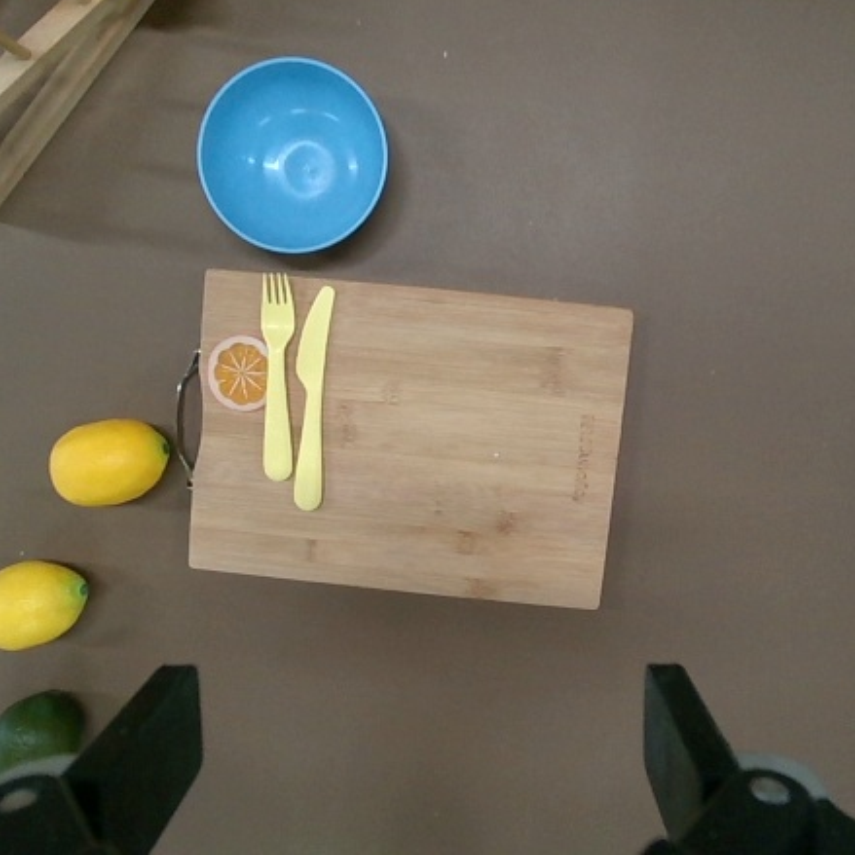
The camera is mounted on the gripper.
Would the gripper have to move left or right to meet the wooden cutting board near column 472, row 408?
Right
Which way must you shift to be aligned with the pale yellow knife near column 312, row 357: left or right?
Left
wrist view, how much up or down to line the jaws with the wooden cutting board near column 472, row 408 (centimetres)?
1.7 centimetres up
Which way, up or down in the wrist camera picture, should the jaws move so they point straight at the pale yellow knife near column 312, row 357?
Up
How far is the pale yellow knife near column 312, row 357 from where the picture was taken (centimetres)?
Around 57.5 centimetres
